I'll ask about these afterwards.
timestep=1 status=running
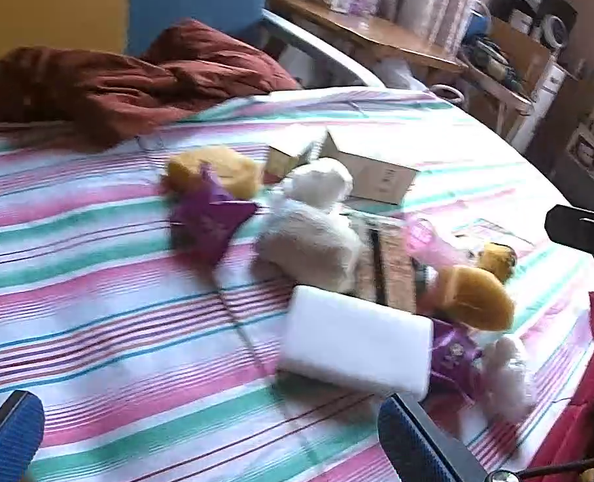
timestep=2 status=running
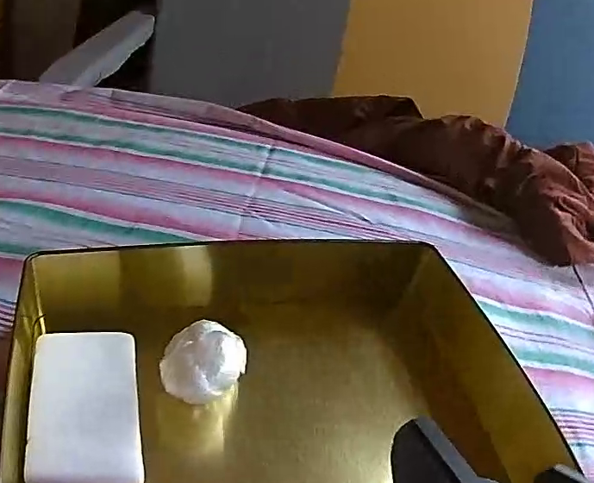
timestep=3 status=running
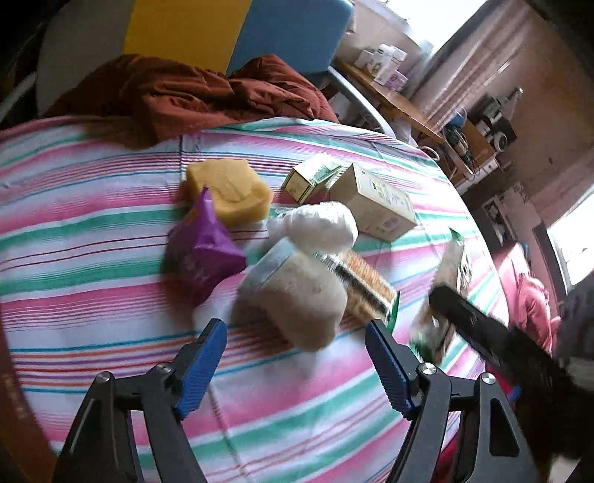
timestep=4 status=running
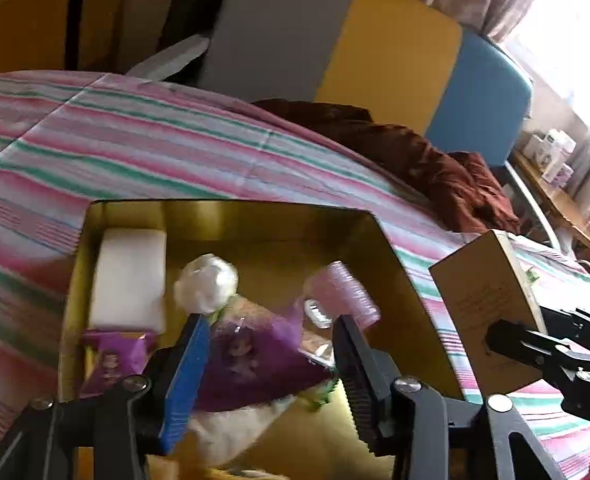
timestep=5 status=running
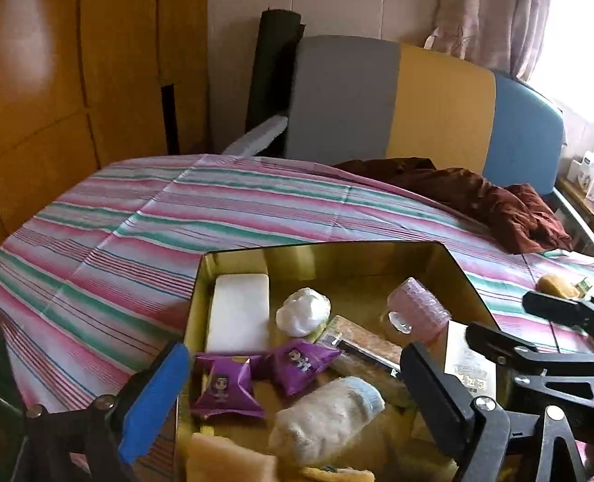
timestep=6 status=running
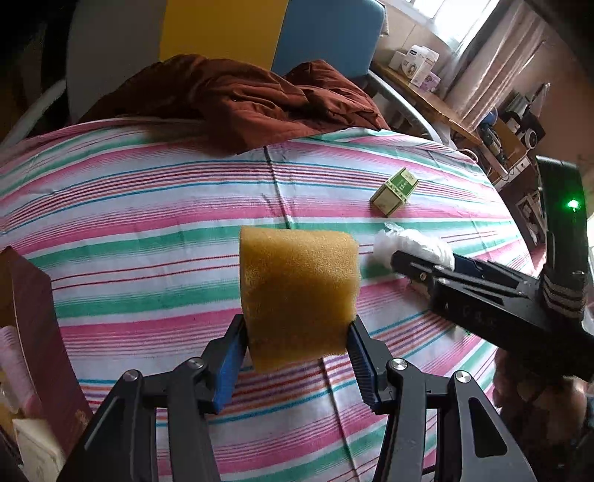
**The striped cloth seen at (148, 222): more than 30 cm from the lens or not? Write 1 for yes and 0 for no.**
0

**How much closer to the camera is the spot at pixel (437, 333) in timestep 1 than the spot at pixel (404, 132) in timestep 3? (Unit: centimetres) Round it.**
54 cm

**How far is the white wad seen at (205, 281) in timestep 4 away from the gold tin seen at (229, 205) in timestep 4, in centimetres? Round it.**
roughly 8 cm

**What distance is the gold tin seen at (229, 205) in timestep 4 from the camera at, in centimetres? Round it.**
roughly 28 cm

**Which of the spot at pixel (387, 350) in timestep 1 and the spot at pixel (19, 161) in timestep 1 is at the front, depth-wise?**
the spot at pixel (387, 350) in timestep 1

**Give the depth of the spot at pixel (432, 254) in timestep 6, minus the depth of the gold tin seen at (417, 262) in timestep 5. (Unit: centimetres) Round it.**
-16 cm

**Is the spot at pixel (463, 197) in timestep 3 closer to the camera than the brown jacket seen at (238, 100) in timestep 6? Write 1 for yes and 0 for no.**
0

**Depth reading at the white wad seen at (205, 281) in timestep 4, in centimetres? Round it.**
roughly 23 cm

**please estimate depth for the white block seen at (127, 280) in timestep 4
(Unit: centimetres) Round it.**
roughly 23 cm

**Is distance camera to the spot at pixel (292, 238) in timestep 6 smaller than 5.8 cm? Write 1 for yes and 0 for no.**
0

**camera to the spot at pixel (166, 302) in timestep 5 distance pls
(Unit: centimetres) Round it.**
roughly 29 cm

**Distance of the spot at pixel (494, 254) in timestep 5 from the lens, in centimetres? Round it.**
roughly 38 cm

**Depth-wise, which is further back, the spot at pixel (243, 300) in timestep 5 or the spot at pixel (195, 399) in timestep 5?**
the spot at pixel (243, 300) in timestep 5

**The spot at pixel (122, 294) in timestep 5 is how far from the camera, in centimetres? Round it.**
roughly 29 cm

